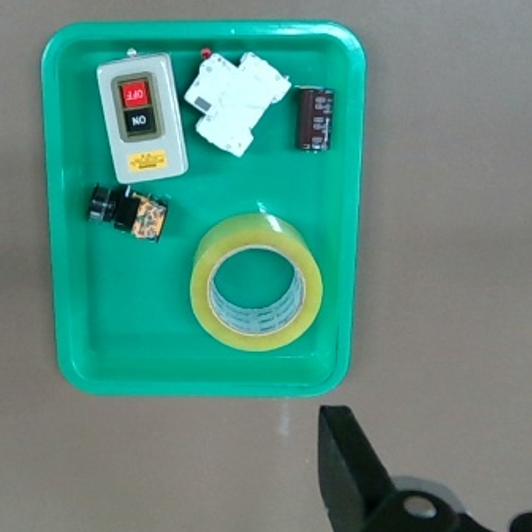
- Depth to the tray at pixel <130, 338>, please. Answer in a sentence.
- The estimated depth of the tray at pixel <130, 338> from the camera is 581 mm.
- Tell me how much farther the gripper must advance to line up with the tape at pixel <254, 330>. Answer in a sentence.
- Moving straight along its axis, the tool tip reaches the level of the tape at pixel <254, 330> after 360 mm.
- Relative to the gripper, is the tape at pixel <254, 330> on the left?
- No
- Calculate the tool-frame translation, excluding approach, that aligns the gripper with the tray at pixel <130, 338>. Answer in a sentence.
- Aligning the claw with the tray at pixel <130, 338> in the end effector's frame takes 36 mm left and 116 mm down.
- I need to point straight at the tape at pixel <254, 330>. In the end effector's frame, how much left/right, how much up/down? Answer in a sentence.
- To center the tape at pixel <254, 330> on the tool axis, the gripper moves 75 mm right and 93 mm down.
